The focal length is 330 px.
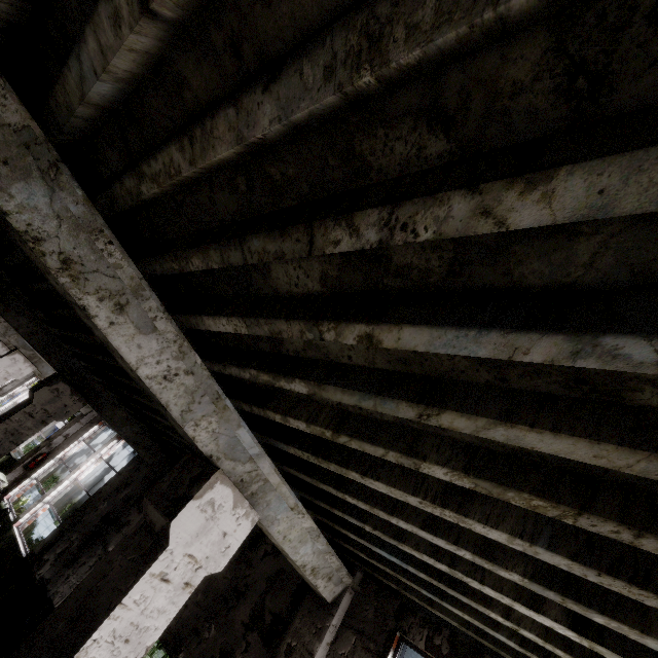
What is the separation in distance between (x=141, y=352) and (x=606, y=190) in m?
2.77

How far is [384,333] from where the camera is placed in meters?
1.58

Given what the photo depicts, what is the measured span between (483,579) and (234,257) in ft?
10.4

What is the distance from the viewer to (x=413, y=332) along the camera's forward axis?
1468 mm

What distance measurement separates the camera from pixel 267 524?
362 cm

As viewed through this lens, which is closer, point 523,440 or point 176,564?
point 523,440

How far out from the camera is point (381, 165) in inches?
49.9

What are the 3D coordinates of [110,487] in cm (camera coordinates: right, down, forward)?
(-577, 420, 870)

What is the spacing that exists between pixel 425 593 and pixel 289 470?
81.5 inches

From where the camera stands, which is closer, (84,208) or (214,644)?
(84,208)

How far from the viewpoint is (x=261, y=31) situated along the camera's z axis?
1221 mm

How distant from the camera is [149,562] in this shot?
2.60m

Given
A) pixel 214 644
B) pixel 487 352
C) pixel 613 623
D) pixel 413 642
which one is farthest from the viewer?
pixel 214 644

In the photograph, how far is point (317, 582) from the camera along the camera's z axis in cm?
431

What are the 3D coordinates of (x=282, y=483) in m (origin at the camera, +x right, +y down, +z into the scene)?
(-0.50, 1.65, 3.51)

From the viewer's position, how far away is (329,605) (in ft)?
15.0

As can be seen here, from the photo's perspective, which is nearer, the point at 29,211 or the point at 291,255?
the point at 291,255

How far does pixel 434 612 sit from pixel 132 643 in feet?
10.9

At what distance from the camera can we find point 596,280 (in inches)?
43.3

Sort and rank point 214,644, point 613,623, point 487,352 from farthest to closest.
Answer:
1. point 214,644
2. point 613,623
3. point 487,352

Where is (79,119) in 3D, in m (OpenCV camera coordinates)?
(-1.52, -1.27, 2.00)

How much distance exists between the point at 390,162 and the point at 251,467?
10.0ft

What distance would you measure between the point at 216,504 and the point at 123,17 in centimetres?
329
